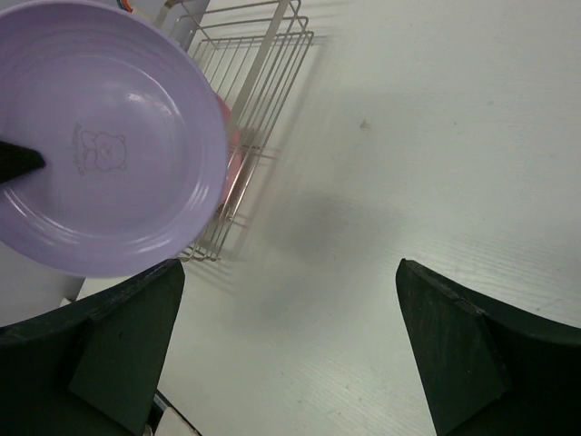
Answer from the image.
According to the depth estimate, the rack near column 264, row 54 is 442 mm from the camera.
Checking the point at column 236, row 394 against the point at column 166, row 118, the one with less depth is the point at column 166, row 118.
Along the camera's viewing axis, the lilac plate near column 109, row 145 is 271 mm out.
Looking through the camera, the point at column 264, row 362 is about 427 mm away.
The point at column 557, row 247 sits 302 mm from the camera.
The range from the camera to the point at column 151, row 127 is 269 mm.
